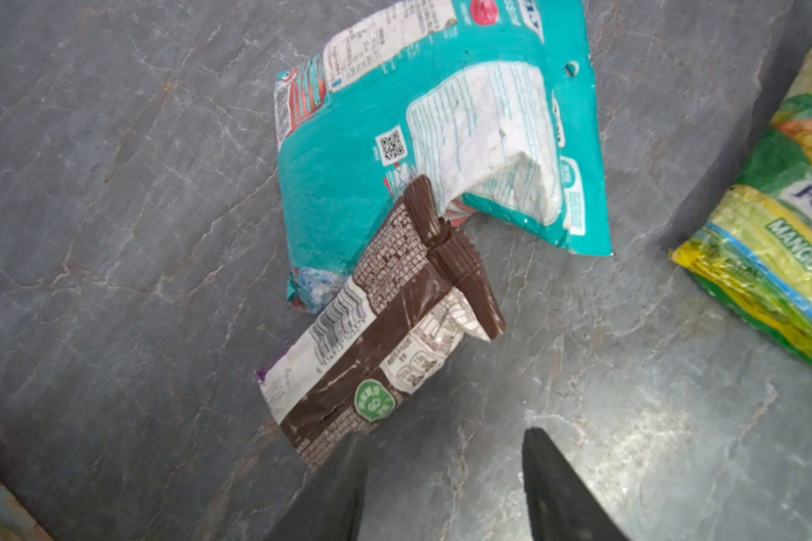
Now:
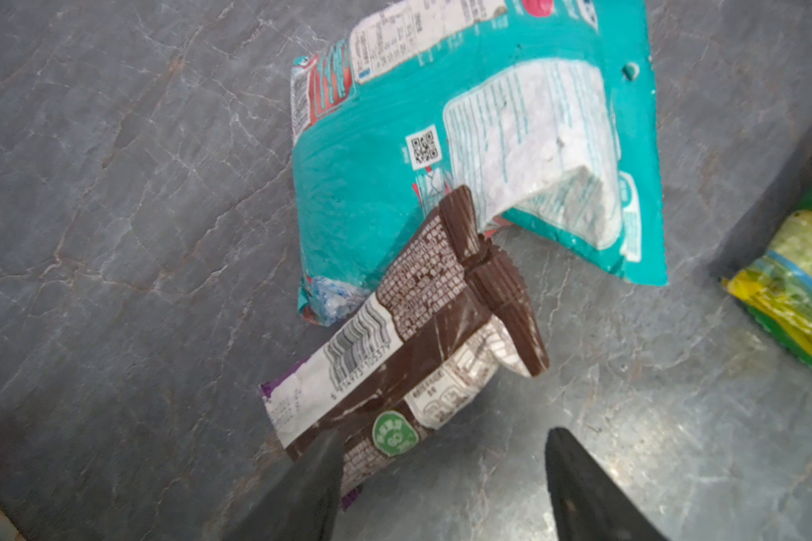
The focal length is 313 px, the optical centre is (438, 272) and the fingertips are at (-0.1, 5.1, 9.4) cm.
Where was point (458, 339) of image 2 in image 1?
[423, 308]
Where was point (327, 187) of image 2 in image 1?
[308, 186]
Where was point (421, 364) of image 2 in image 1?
[392, 334]
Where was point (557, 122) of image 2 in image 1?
[499, 115]
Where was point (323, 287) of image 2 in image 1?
[308, 277]
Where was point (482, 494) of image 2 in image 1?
[462, 460]
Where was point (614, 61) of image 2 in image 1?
[557, 61]
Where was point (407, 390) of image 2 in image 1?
[382, 358]
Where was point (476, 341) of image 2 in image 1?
[440, 311]
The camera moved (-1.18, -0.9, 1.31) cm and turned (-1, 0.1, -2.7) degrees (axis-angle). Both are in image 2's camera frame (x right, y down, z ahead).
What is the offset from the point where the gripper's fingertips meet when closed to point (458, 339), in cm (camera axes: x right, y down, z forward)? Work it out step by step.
Same point in image 1: (423, 308)
Lens distortion: small
With the camera's turn undone = (423, 308) rotated by (1, -0.1, 2.7) degrees = (421, 302)
Shift in x = 421 − 458 = -37 px
Pixels from centre = 421 − 438 = -17 px
Depth = (focal length × move right − pixels from centre × move ahead) ÷ shift = (313 × (-1.18) − (-17) × 1.31) ÷ (-37) = (-369.34 − (-22.27)) ÷ (-37) = -347.07 ÷ (-37) = 9.4 cm
Right of the camera = (x − centre x) × depth ÷ focal length = (458 − 438) × 9.4 ÷ 313 = 0.6 cm
Down from the camera = (y − centre y) × depth ÷ focal length = (339 − 272) × 9.4 ÷ 313 = 2.0 cm
Offset = (right, down, depth) − fingertips = (0.6, 2.0, 9.4) − (-0.1, 5.1, 9.4) = (0.7, -3.1, 0.0) cm
If I closed now, would that point be between the fingertips? no
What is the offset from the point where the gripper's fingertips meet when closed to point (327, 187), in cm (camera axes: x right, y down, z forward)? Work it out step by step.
Same point in image 1: (308, 186)
Lens distortion: small
With the camera's turn undone = (308, 186) rotated by (1, -0.1, 2.7) degrees = (311, 174)
Shift in x = 311 − 327 = -16 px
Pixels from centre = 311 − 438 = -127 px
Depth = (focal length × move right − pixels from centre × move ahead) ÷ shift = (313 × (-1.18) − (-127) × 1.31) ÷ (-16) = (-369.34 − (-166.37)) ÷ (-16) = -202.97 ÷ (-16) = 12.7 cm
Right of the camera ≈ -4.5 cm
Down from the camera ≈ -3.2 cm
Offset = (right, down, depth) − fingertips = (-4.5, -3.2, 12.7) − (-0.1, 5.1, 9.4) = (-4.4, -8.3, 3.3) cm
If I closed now, would that point be between the fingertips? no
